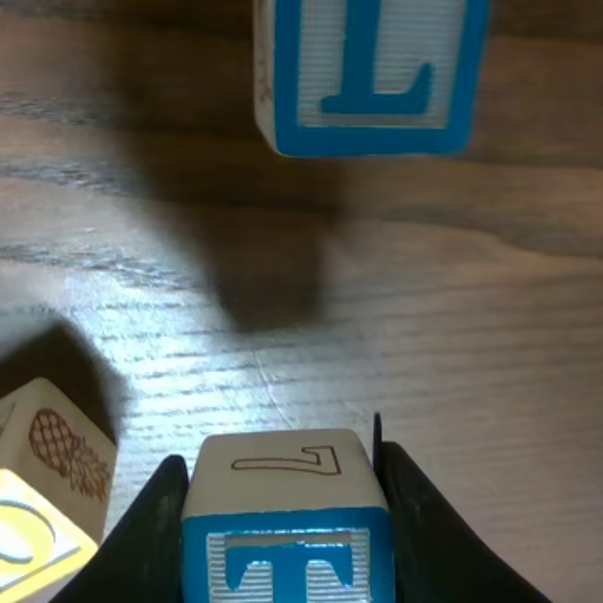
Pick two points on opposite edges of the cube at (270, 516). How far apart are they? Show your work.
Actual size ≈ 2.9 cm
Edges: (183, 516), (389, 516)
Size in the image = 389 − 183 = 206 px
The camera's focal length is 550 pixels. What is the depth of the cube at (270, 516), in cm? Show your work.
Depth = focal length × actual size ÷ size in the image = 550 × 2.9 ÷ 206 = 7.7 cm
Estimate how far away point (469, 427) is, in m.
0.147
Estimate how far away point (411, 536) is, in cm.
7.0
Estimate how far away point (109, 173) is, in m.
0.108
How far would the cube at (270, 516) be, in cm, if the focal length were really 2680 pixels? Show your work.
Depth = focal length × actual size ÷ size in the image = 2680 × 2.9 ÷ 206 = 37.7 cm
